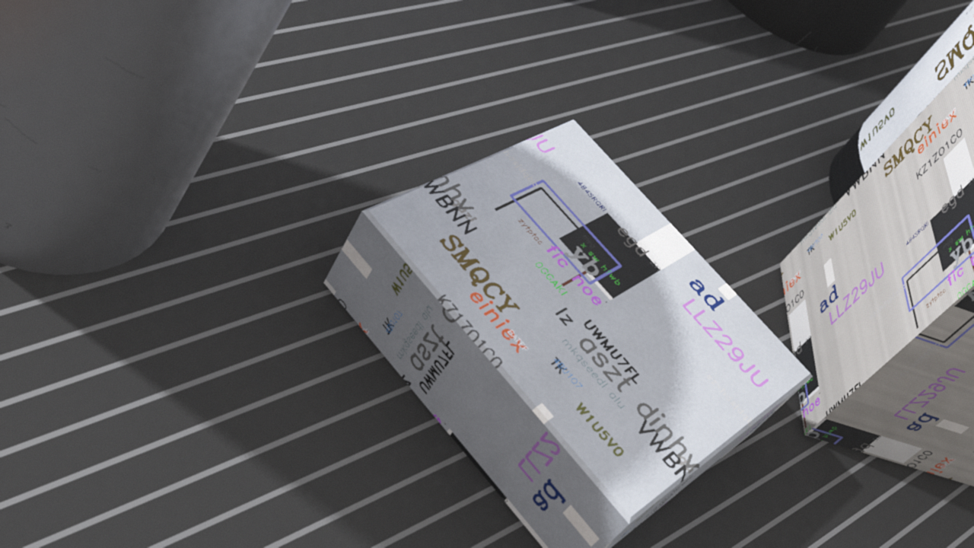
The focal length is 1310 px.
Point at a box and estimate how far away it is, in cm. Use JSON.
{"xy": [562, 334], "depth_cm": 27.0}
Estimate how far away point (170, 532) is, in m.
0.237
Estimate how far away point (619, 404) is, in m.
0.264
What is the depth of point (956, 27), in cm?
35.5
